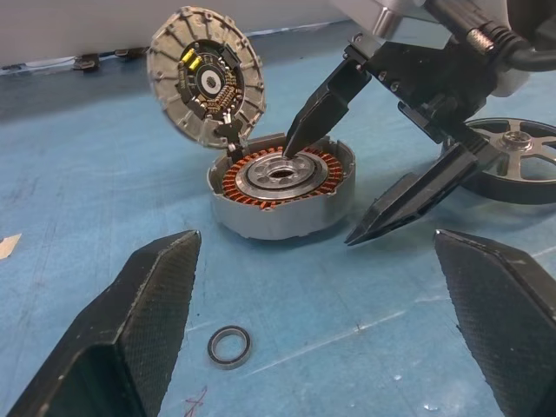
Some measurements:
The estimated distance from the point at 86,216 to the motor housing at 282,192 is 6.2 inches.
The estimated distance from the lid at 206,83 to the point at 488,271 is 8.4 inches.
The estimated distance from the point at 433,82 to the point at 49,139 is 15.7 inches.
